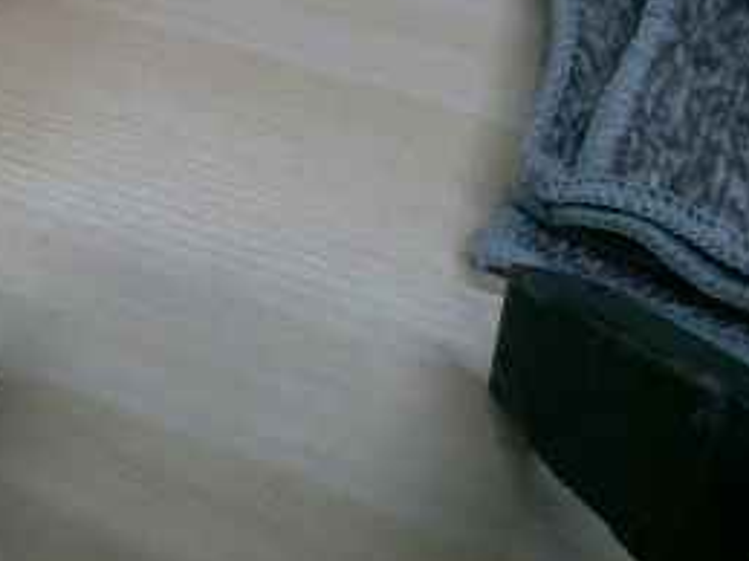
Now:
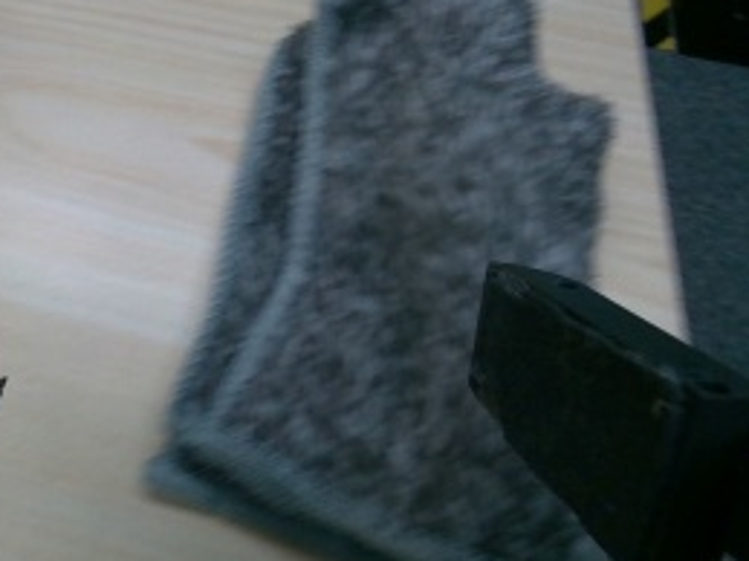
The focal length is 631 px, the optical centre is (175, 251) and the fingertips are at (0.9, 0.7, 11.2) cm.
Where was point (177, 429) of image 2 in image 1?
[535, 185]
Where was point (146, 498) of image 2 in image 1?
[475, 279]
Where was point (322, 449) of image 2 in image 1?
out of view
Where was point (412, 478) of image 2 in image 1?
out of view
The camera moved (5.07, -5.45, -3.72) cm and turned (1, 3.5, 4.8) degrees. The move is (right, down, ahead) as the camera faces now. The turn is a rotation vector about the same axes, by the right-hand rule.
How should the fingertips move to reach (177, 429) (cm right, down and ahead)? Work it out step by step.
Same point in image 1: (535, 185)
Lens distortion: small
Corrected for the turn = (535, 185) rotated by (-1, -3.5, -4.8) degrees = (479, 171)
Parallax in x = 479 − 177 = 302 px
Pixels from centre = 479 − 175 = 304 px
Depth = (focal length × move right − pixels from centre × move ahead) / parallax = (631 × 5.07 − 304 × (-3.72)) / 302 = (3199.17 − (-1130.88)) / 302 = 4330.05 / 302 = 14.3 cm
Right of the camera = (x − centre x) × depth / focal length = (177 − 175) × 14.3 / 631 = 0.0 cm
Down from the camera = (y − centre y) × depth / focal length = (429 − 251) × 14.3 / 631 = 4.0 cm
From the fingertips = (right, down, depth) − fingertips = (0.0, 4.0, 14.3) − (0.9, 0.7, 11.2) = (-0.9, 3.3, 3.1) cm
If I closed now, would that point be between the fingertips? no
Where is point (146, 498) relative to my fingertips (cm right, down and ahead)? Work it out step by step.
Same point in image 1: (475, 279)
Lens distortion: small
Corrected for the turn = (475, 279) rotated by (-1, -3.5, -4.8) degrees = (431, 266)
Parallax in x = 431 − 146 = 285 px
Pixels from centre = 431 − 175 = 256 px
Depth = (focal length × move right − pixels from centre × move ahead) / parallax = (631 × 5.07 − 256 × (-3.72)) / 285 = (3199.17 − (-952.32)) / 285 = 4151.49 / 285 = 14.6 cm
Right of the camera = (x − centre x) × depth / focal length = (146 − 175) × 14.6 / 631 = -0.7 cm
Down from the camera = (y − centre y) × depth / focal length = (498 − 251) × 14.6 / 631 = 5.7 cm
From the fingertips = (right, down, depth) − fingertips = (-0.7, 5.7, 14.6) − (0.9, 0.7, 11.2) = (-1.6, 5.0, 3.4) cm
If I closed now, would that point be between the fingertips? no
